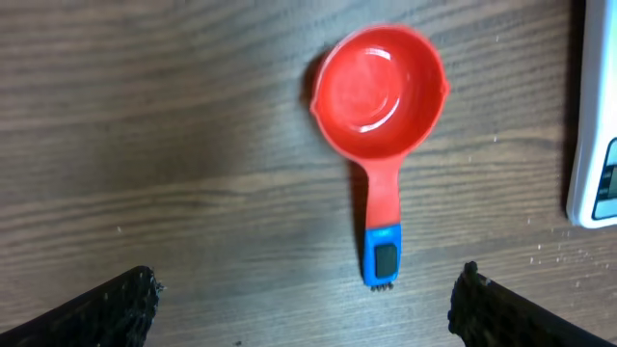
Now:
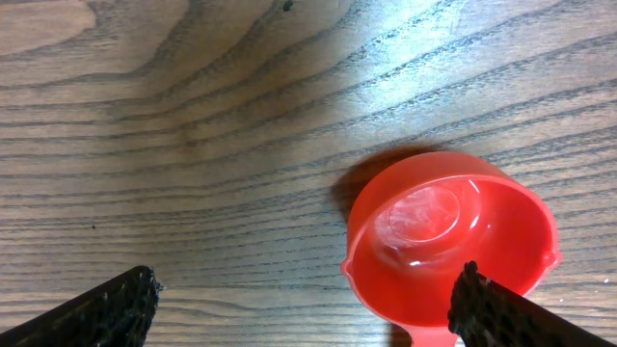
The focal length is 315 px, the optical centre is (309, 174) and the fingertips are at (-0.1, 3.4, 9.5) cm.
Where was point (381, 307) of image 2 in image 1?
[344, 147]
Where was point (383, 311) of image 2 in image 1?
[344, 148]
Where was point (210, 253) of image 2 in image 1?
[206, 144]
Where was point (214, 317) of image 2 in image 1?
[211, 207]
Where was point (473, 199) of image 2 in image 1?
[394, 73]
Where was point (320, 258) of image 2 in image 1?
[295, 139]
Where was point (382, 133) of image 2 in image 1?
[329, 34]
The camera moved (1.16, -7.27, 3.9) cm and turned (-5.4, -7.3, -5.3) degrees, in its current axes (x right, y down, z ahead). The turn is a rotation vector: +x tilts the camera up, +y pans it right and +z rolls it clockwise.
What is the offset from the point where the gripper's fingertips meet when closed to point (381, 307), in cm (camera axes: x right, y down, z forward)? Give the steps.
Match in image 1: (344, 147)
Lens distortion: small
Without the rotation = (344, 147) rotated by (5.4, 7.3, 5.3) degrees = (390, 121)
Disparity in y = 121 - 307 = -186 px
Pixels from centre = 121 - 174 = -53 px
Depth = (focal length * move down - pixels from centre * move ahead) / disparity = (315 * (-7.27) - (-53) * 3.9) / (-186) = (-2290.05 - (-206.7)) / (-186) = -2083.35 / (-186) = 11.2 cm
Right of the camera = (x - centre x) * depth / focal length = (381 - 309) * 11.2 / 315 = 2.6 cm
Down from the camera = (y - centre y) * depth / focal length = (307 - 174) * 11.2 / 315 = 4.7 cm
From the fingertips = (right, down, depth) - fingertips = (2.6, 4.7, 11.2) - (-0.1, 3.4, 9.5) = (2.7, 1.3, 1.7) cm
Is that point where the fingertips would close? no
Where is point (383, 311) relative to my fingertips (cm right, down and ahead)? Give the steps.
Match in image 1: (344, 148)
Lens distortion: small
Without the rotation = (344, 148) rotated by (5.4, 7.3, 5.3) degrees = (390, 122)
Disparity in y = 122 - 311 = -189 px
Pixels from centre = 122 - 174 = -52 px
Depth = (focal length * move down - pixels from centre * move ahead) / disparity = (315 * (-7.27) - (-52) * 3.9) / (-189) = (-2290.05 - (-202.8)) / (-189) = -2087.25 / (-189) = 11.0 cm
Right of the camera = (x - centre x) * depth / focal length = (383 - 309) * 11.0 / 315 = 2.6 cm
Down from the camera = (y - centre y) * depth / focal length = (311 - 174) * 11.0 / 315 = 4.8 cm
From the fingertips = (right, down, depth) - fingertips = (2.6, 4.8, 11.0) - (-0.1, 3.4, 9.5) = (2.7, 1.4, 1.5) cm
Is that point where the fingertips would close? no
